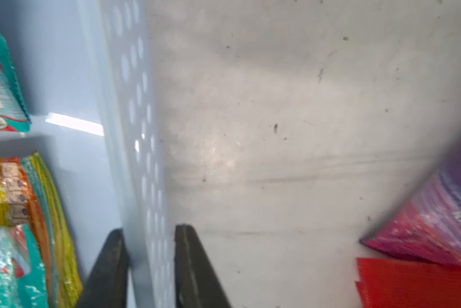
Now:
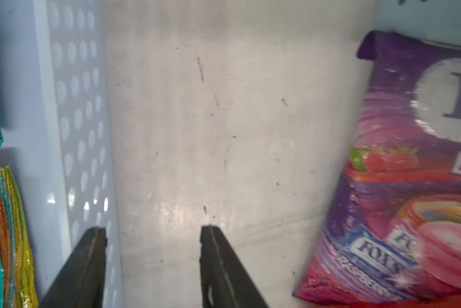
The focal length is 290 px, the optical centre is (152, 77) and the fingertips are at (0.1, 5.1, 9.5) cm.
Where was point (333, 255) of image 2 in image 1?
[447, 207]
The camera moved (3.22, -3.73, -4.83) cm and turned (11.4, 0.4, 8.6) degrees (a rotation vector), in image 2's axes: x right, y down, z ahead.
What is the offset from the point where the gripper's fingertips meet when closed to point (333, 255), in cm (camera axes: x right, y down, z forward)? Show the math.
In image 1: (447, 207)
Lens distortion: small
Without the rotation = (447, 207) rotated by (-11.4, -0.4, -8.6) degrees = (495, 230)
Parallax in x = 495 - 333 = 162 px
Pixels from centre = 495 - 152 = 343 px
Depth = (focal length * move right - pixels from centre * move ahead) / parallax = (290 * 3.22 - 343 * (-4.83)) / 162 = (933.8 - (-1656.69)) / 162 = 2590.49 / 162 = 16.0 cm
Right of the camera: about 10.1 cm
Down from the camera: about 9.2 cm
From the fingertips = (right, down, depth) - fingertips = (10.1, 9.2, 16.0) - (0.1, 5.1, 9.5) = (10.0, 4.1, 6.5) cm
Between the fingers? no
